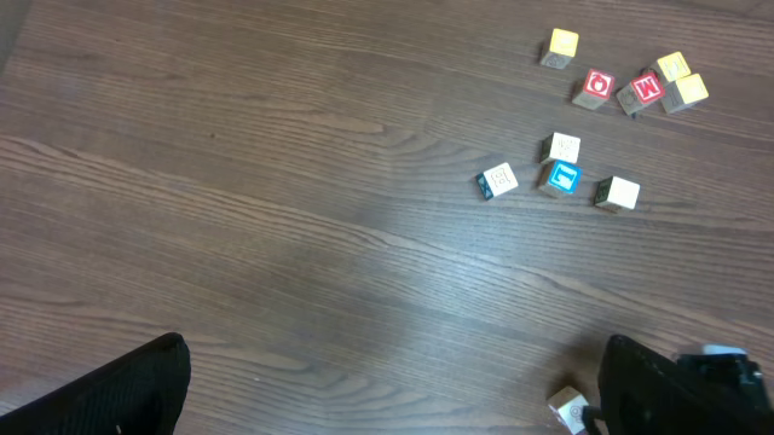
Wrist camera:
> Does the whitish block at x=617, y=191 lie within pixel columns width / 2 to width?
yes
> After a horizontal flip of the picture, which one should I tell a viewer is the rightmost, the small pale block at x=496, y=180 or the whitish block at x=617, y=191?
the small pale block
